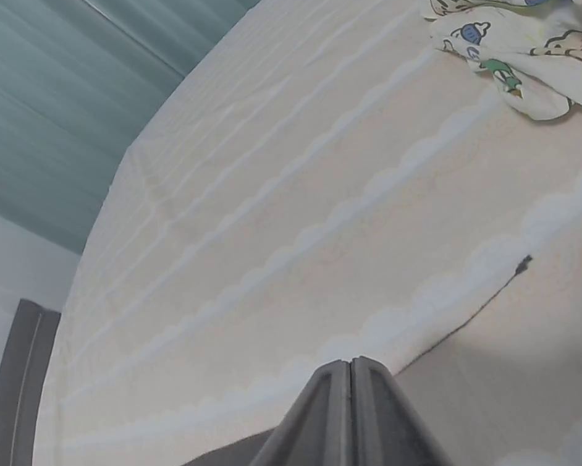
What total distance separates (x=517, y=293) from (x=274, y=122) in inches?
11.02

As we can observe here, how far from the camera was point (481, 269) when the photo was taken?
0.118 metres

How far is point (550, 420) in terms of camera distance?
0.078 m

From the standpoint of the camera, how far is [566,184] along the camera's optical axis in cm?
10.1

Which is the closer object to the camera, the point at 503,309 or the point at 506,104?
the point at 503,309

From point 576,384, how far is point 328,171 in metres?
0.186

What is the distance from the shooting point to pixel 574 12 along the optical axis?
3.43 inches

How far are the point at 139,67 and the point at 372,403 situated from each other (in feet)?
5.482

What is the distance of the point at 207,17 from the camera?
47.35 inches

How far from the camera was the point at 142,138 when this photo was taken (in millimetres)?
1110

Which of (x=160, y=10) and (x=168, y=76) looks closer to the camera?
(x=160, y=10)

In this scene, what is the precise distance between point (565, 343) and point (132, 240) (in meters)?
0.561

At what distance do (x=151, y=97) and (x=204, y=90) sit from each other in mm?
988

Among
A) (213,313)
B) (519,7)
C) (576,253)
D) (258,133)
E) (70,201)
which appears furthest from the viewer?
(70,201)

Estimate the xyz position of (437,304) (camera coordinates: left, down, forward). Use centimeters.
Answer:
(-6.2, 3.2, 12.7)

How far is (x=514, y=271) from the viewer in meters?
0.107

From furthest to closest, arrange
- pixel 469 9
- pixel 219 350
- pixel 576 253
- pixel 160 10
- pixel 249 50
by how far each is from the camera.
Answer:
pixel 160 10 > pixel 249 50 > pixel 219 350 > pixel 469 9 > pixel 576 253

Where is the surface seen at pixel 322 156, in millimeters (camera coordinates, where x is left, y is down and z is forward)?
(-23, -56, 233)

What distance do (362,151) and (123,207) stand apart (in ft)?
2.239

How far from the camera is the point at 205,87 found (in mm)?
701

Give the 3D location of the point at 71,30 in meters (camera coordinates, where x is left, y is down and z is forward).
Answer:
(1.027, -0.864, 1.147)

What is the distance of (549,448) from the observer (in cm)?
7.5

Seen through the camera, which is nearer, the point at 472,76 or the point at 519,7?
the point at 519,7
